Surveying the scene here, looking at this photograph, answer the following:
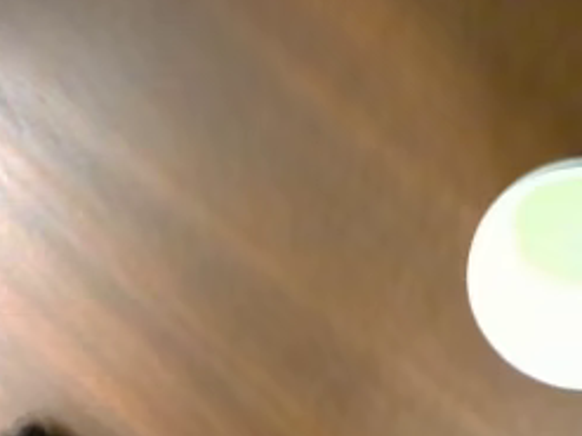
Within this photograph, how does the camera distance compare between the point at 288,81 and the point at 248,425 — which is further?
the point at 248,425

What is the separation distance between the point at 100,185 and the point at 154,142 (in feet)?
0.111

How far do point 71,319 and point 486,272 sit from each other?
0.221m

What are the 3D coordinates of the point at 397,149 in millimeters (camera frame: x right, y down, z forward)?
(47, -29, 333)

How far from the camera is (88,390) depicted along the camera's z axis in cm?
40.1

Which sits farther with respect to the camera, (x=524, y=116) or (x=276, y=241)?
(x=276, y=241)

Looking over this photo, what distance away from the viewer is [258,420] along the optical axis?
0.378 metres

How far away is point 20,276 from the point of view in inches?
15.69

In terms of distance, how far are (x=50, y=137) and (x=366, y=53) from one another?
150mm

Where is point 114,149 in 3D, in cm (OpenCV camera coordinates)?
(-7.6, -3.0, 37.1)

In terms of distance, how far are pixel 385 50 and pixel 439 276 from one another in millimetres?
100

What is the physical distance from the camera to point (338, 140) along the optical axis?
34.0 centimetres

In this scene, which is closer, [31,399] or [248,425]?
[248,425]

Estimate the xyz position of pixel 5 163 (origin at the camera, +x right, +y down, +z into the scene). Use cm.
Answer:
(-12.6, -2.4, 38.8)

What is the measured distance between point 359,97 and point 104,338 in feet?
0.560

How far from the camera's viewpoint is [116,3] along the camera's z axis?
14.07 inches

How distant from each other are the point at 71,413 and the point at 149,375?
4.8 centimetres

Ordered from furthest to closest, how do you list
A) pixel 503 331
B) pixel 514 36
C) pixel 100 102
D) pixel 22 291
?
pixel 22 291, pixel 100 102, pixel 514 36, pixel 503 331

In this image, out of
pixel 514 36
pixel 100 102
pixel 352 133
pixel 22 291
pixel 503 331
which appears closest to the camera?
pixel 503 331

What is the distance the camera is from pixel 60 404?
407 millimetres

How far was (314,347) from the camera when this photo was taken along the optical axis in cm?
36.2

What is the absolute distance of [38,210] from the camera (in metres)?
0.389

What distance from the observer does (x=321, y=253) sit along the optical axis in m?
0.352
